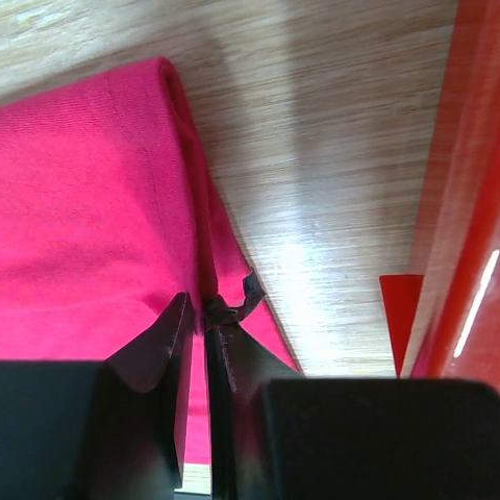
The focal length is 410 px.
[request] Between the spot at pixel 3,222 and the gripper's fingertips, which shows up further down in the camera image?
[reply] the gripper's fingertips
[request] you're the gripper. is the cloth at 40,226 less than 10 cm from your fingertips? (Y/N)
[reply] Y
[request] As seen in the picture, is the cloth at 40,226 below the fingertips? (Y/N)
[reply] N
